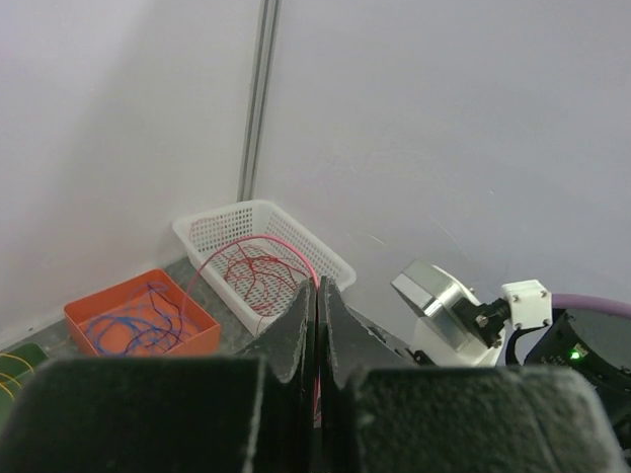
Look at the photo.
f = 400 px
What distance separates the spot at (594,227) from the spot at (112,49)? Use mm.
789 millimeters
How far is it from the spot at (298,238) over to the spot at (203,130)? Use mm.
318 millimeters
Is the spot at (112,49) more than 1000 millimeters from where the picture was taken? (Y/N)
N
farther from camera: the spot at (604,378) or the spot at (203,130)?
the spot at (203,130)
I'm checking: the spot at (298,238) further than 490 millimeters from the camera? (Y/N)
Y
